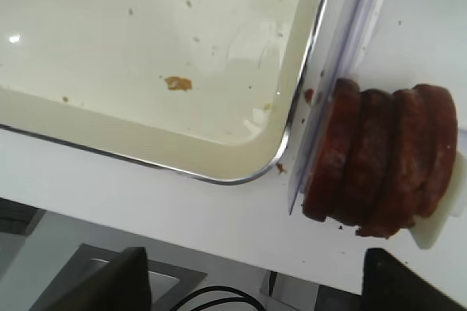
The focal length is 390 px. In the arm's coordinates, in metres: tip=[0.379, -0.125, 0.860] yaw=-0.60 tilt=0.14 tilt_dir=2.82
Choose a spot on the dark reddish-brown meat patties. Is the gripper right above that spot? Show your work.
Dark reddish-brown meat patties: pixel (381, 158)
Spot straight below the gripper: (279, 161)
Error right in the picture ~ 0.039 m
Error up in the picture ~ 0.028 m
Picture right, in the arm's axes = (cos(yaw), sin(yaw)) = (cos(-0.60), sin(-0.60)) = (0.825, -0.565)
Picture up, in the arm's axes = (-sin(yaw), cos(yaw)) = (0.565, 0.825)
Move = error right * picture right + error up * picture up = 0.039 * (0.825, -0.565) + 0.028 * (0.565, 0.825) = (0.048, 0.001) m
Target = tip + move = (0.379, -0.125) + (0.048, 0.001) = (0.427, -0.124) m
Length of the move = sqrt(0.048**2 + 0.001**2) = 0.048 m
Lined up (within 0.02 m)? 0.048 >= 0.02, so no
